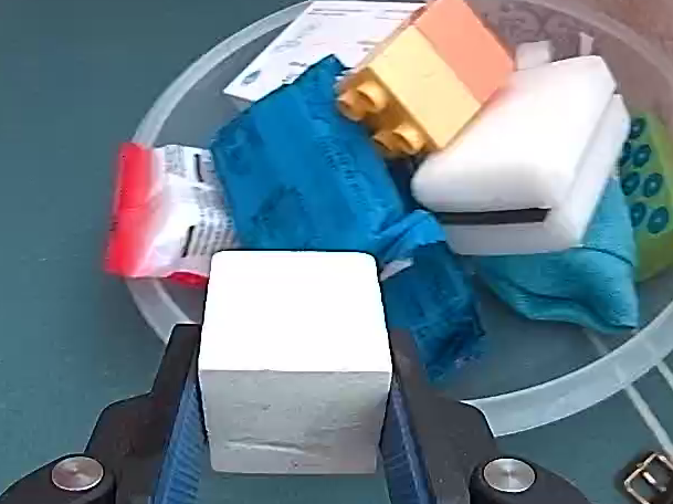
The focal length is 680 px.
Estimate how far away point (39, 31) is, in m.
0.429
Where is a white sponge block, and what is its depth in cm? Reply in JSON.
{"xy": [528, 182], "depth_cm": 16.8}
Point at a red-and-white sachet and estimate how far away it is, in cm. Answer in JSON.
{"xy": [166, 213], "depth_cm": 21.2}
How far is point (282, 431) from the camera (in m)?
0.105
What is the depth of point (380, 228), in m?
0.173
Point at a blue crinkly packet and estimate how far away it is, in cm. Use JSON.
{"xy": [321, 168], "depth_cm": 19.2}
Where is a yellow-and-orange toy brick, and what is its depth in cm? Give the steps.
Location: (430, 70)
Endpoints: (372, 138), (485, 24)
Span in pixels = sqrt((485 - 372)**2 + (138 - 24)**2) = 161 px
Real span ~ 4.8 cm
Depth = focal length * real span / span in pixels = 680 * 4.8 / 161 = 20.3 cm
